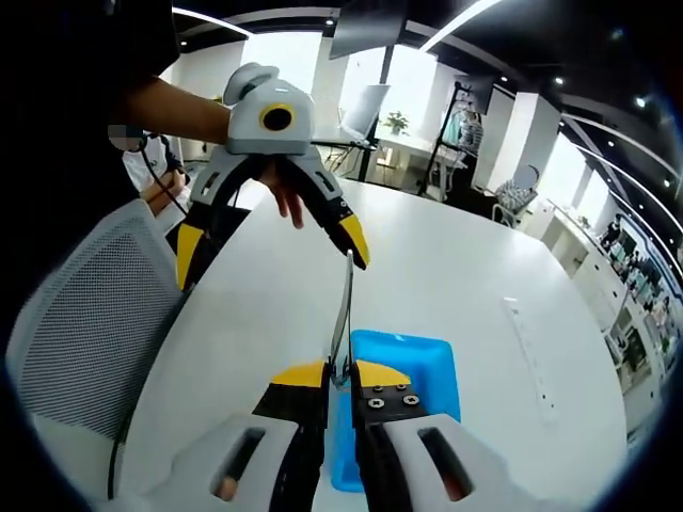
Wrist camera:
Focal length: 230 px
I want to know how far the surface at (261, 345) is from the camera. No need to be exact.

0.25 meters.

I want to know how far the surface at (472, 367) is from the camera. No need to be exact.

0.27 meters.

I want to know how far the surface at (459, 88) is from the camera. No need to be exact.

1.25 meters.

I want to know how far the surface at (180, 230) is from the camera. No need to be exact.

0.14 meters.

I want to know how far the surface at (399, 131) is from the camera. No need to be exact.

2.64 meters.

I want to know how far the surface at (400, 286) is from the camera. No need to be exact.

0.37 meters.

